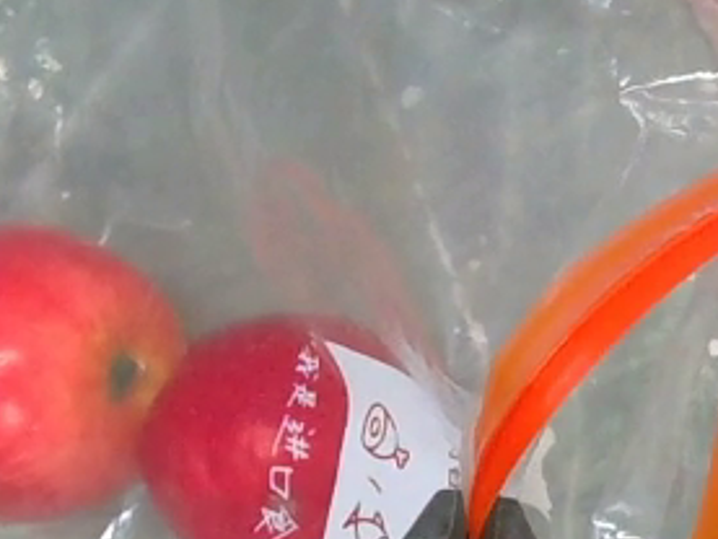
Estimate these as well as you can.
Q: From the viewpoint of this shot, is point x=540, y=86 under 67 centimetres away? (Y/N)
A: Y
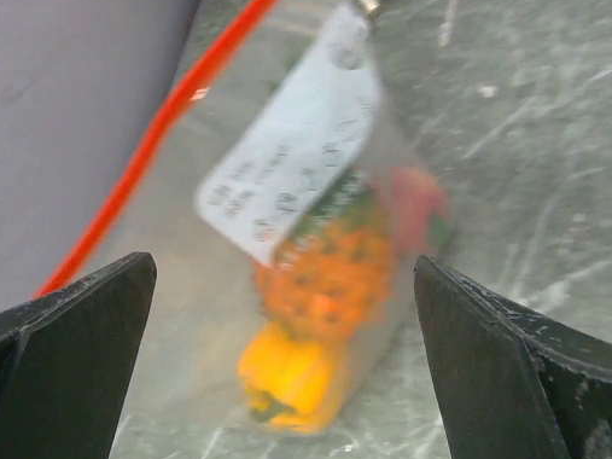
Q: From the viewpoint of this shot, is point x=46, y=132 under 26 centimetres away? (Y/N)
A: N
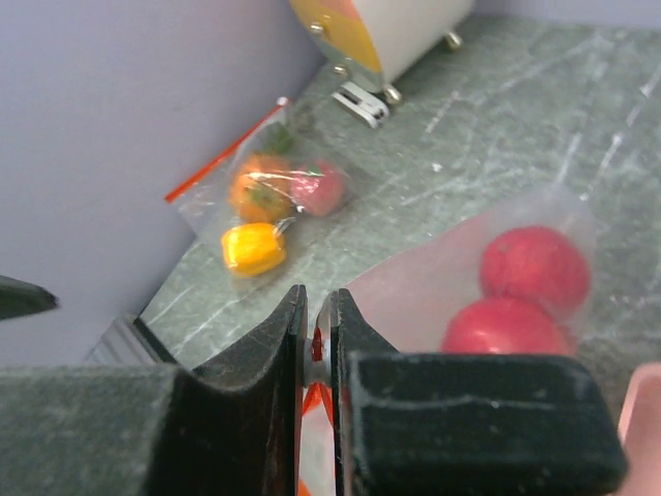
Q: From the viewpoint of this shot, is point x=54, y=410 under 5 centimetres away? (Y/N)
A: Y
